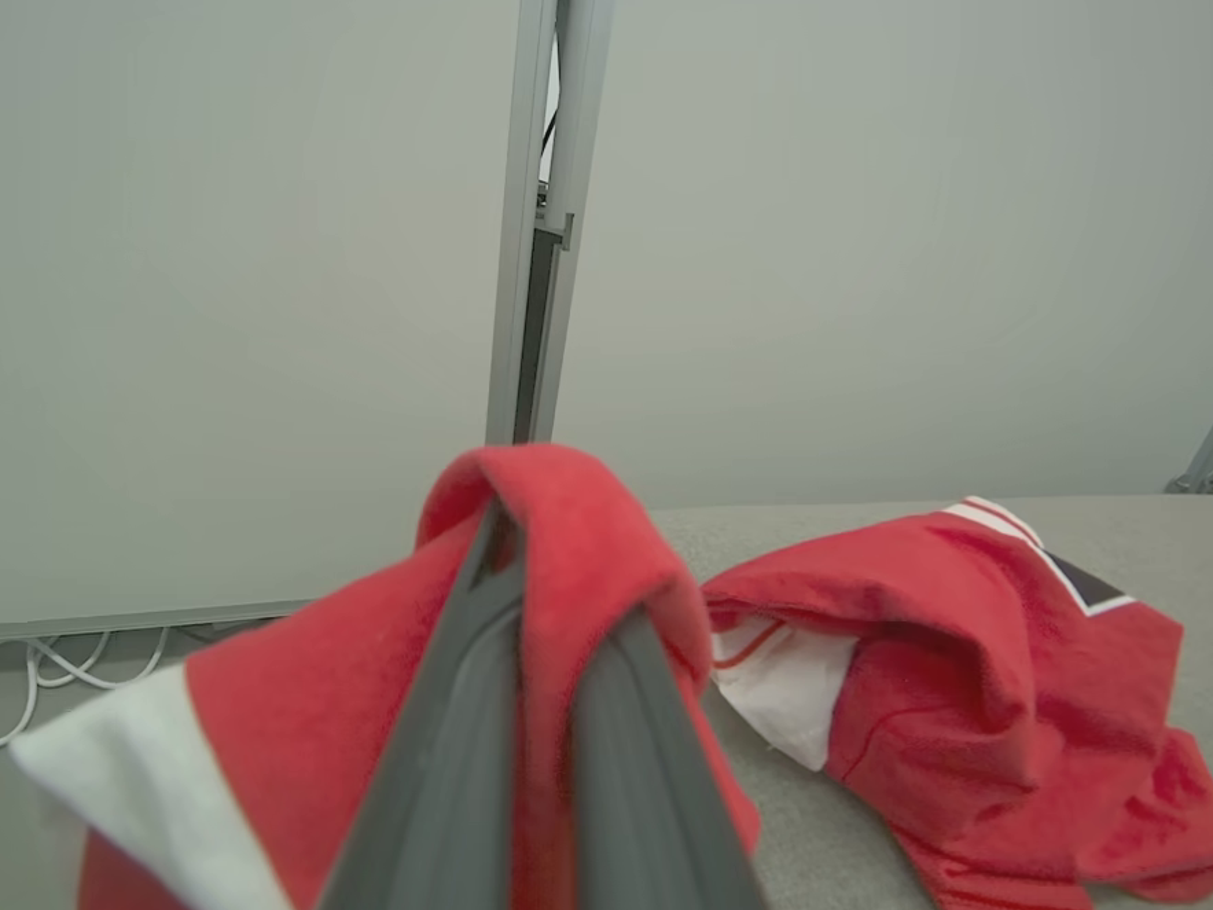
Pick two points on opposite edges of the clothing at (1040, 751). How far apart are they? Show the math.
True size ≈ 16.7 cm
Edge pixels: (828, 536), (1186, 899)
Size in the image = √((1186 - 828)² + (899 - 536)²) = 510 px
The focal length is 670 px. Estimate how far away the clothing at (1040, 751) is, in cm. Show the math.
Depth = focal length · true size / size in the image = 670 · 16.7 / 510 = 21.9 cm
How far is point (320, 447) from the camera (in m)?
0.658
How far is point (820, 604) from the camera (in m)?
0.224
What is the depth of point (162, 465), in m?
0.624
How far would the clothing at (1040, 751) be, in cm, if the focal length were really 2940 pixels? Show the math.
Depth = focal length · true size / size in the image = 2940 · 16.7 / 510 = 96.3 cm
